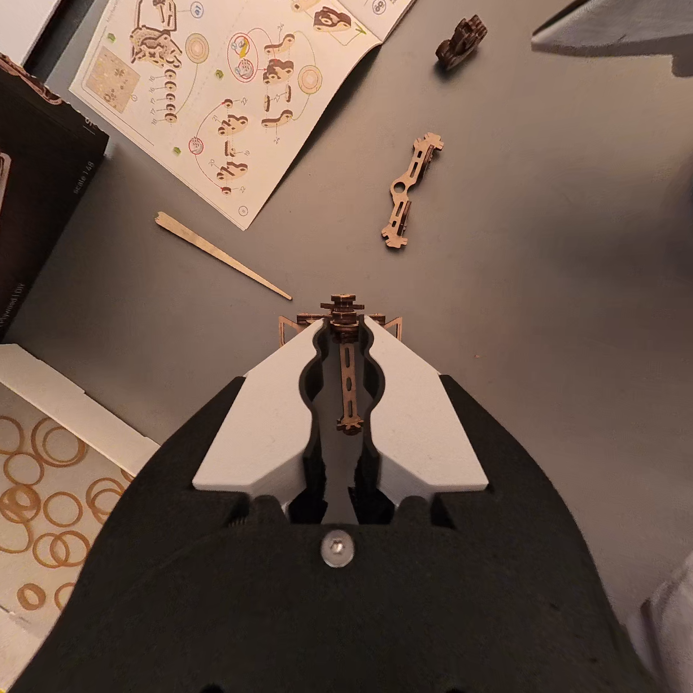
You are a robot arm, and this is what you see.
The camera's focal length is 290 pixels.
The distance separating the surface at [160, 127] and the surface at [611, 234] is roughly 31.5 centimetres.
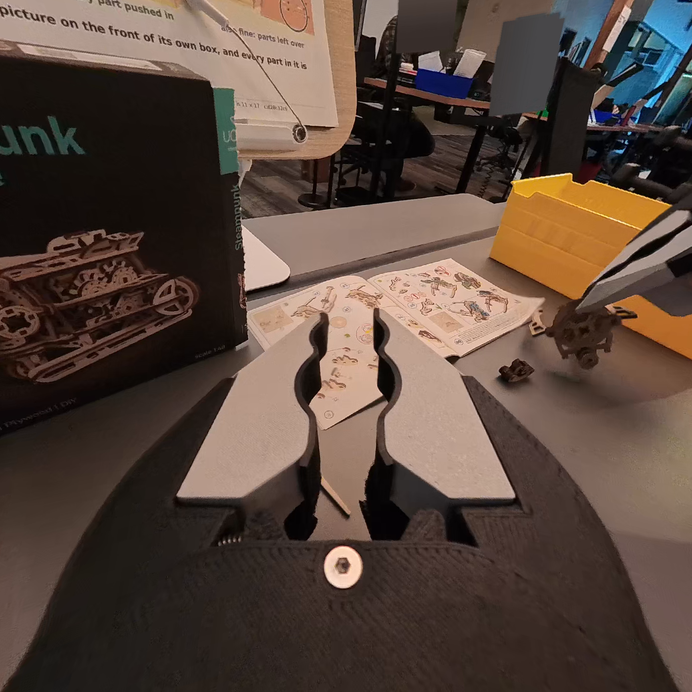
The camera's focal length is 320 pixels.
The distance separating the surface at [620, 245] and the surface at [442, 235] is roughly 23.1 centimetres.
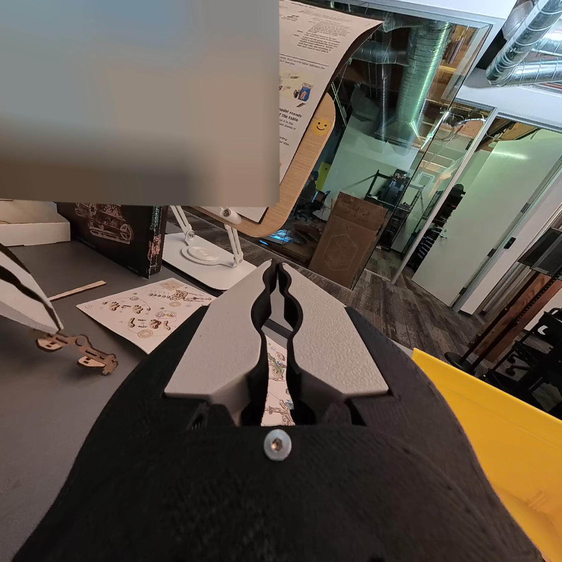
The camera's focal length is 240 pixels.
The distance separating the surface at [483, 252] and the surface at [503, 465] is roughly 401.2 centimetres.
